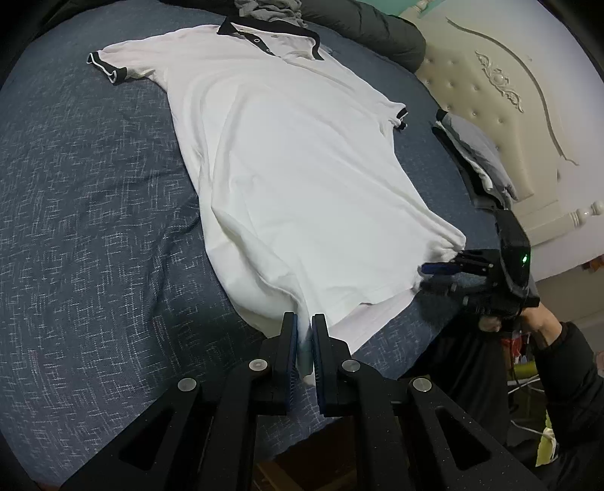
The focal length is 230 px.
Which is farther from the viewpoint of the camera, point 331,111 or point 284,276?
point 331,111

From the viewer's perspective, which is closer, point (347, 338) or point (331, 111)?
point (347, 338)

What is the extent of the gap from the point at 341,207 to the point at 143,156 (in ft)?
0.752

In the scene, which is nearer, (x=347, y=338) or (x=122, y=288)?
(x=122, y=288)

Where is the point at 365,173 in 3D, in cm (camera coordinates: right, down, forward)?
(9.5, -12.7, 32.6)

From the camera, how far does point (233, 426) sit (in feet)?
0.157

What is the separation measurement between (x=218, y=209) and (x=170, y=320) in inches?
3.82

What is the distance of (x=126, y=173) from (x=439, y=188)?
1.938 ft

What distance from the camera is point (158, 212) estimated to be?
0.560 feet

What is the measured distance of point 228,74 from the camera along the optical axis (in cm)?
24.8

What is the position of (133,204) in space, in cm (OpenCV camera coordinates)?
(-14.5, -4.6, 16.0)

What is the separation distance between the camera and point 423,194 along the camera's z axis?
41.7 centimetres

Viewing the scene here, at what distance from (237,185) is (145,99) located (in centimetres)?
17.3

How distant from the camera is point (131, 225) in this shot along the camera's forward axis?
0.154m

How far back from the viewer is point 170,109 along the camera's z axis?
0.198m

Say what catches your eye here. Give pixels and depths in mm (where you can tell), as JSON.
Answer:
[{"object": "headboard", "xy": [509, 94]}, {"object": "white shirt", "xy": [302, 170], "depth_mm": 260}, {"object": "dark pillow", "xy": [377, 34]}, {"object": "bed", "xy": [94, 234]}]

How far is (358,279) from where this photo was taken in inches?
9.86

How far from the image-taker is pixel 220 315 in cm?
17.0
